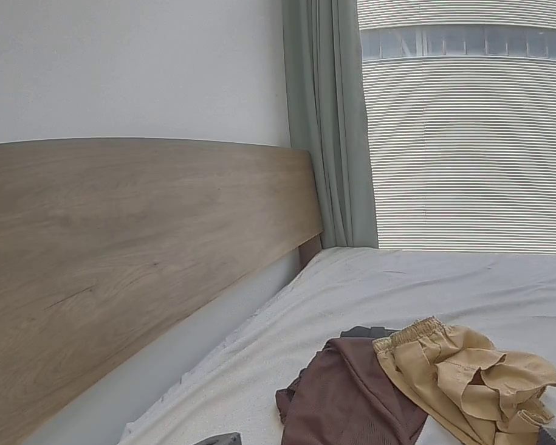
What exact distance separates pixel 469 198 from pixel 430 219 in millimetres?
217

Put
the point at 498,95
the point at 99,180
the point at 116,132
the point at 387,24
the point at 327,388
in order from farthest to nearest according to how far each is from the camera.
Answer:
the point at 387,24, the point at 498,95, the point at 116,132, the point at 99,180, the point at 327,388

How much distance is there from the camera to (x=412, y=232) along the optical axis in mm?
1448

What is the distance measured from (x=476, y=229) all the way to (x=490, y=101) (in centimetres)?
62.1

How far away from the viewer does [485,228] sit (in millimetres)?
1293

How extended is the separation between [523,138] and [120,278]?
5.237 feet

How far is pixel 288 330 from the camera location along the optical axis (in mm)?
756

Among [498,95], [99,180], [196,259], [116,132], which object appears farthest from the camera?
[498,95]

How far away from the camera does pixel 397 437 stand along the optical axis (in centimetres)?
33.0

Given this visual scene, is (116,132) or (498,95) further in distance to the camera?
(498,95)

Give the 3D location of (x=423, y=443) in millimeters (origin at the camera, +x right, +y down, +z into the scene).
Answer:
(175, 290, 318)

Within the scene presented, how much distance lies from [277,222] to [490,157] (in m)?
1.02

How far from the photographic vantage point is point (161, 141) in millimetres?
726

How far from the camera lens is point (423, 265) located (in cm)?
112.1

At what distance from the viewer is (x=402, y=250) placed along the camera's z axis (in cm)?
137.0

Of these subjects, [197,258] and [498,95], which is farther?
[498,95]

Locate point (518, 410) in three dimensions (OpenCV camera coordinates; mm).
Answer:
(343, 277, 319)

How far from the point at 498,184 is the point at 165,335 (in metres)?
1.46

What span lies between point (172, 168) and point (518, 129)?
4.656 feet

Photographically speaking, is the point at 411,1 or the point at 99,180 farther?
the point at 411,1

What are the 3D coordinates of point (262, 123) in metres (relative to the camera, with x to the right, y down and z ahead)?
(-0.071, -0.384, 1.265)

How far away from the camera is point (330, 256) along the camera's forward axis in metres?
1.36

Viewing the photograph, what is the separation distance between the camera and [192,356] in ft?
2.49
